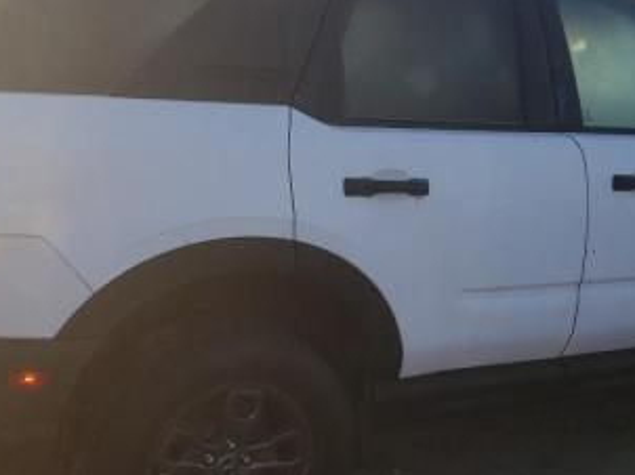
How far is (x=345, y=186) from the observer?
9.33 feet

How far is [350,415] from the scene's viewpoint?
3019mm

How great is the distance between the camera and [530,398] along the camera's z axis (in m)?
3.43

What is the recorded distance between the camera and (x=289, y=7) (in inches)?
112

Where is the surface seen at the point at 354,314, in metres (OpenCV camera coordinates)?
(0.11, 0.23, 2.96)

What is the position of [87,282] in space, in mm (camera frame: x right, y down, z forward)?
(-591, 117, 2536)

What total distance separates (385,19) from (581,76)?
0.82 m

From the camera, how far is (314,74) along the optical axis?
113 inches

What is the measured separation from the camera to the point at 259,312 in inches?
115

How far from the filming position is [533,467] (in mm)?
3998

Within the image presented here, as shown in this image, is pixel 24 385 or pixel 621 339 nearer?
pixel 24 385

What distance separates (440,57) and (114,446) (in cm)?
156

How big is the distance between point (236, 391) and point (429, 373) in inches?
28.4

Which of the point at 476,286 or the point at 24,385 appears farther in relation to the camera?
the point at 476,286

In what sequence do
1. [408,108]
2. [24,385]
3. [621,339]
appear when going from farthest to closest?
[621,339] > [408,108] > [24,385]

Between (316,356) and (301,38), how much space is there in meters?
0.93

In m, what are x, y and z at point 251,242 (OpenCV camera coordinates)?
(-0.18, 0.02, 2.71)

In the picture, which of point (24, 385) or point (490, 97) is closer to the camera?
point (24, 385)

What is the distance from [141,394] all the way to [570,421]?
8.27 ft

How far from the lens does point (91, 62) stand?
2.57m

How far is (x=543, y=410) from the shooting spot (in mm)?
4598

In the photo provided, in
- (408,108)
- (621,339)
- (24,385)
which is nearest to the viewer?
(24,385)

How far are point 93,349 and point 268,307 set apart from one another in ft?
1.85
